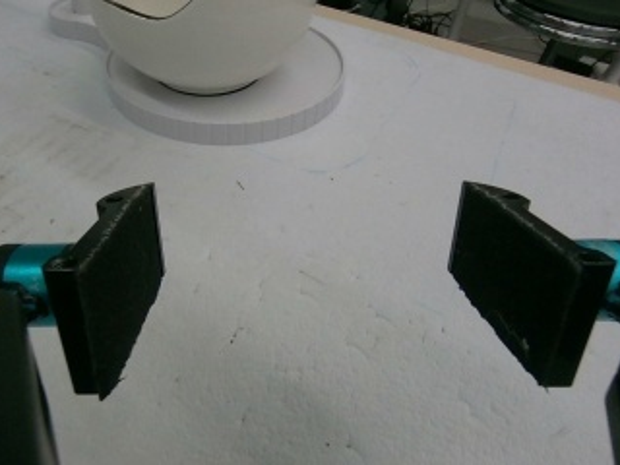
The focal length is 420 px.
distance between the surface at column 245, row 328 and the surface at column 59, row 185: 13.2 cm.
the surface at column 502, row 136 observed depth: 28.5 cm.
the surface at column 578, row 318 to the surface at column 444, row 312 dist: 10.9 cm.
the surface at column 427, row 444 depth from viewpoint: 14.9 cm.
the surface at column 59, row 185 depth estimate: 21.2 cm.
